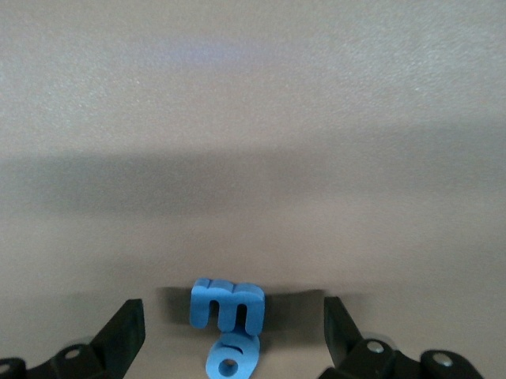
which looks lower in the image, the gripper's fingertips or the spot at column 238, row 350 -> the spot at column 238, row 350
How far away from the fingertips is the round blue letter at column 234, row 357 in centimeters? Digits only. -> 2.6
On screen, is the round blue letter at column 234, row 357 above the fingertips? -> no
